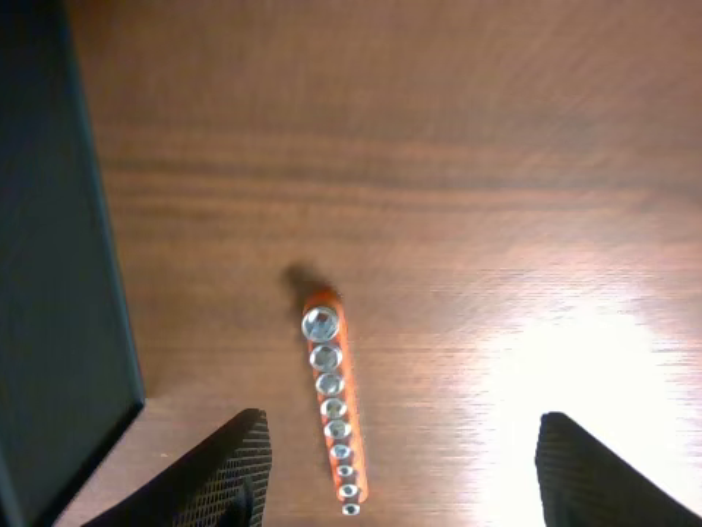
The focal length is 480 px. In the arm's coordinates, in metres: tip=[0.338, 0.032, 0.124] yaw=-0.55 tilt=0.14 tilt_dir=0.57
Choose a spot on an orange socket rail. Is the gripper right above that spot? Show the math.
Orange socket rail: pixel (323, 314)
Spot straight below the gripper: (386, 253)
Offset right in the image ≈ -0.029 m
Offset up in the image ≈ -0.025 m
Image right, in the arm's axes = (cos(yaw), sin(yaw)) = (cos(-0.55), sin(-0.55)) = (0.853, -0.523)
Image up, in the arm's axes = (-sin(yaw), cos(yaw)) = (0.523, 0.853)
Move = offset right × image right + offset up × image up = -0.029 × (0.853, -0.523) + (-0.025) × (0.523, 0.853) = (-0.038, -0.006) m
Target = tip + move = (0.338, 0.032) + (-0.038, -0.006) = (0.300, 0.026) m
Distance to move = √((-0.038)² + (-0.006)²) = 0.038 m
Lined up (within 0.02 m)? 0.038 ≥ 0.02, so no
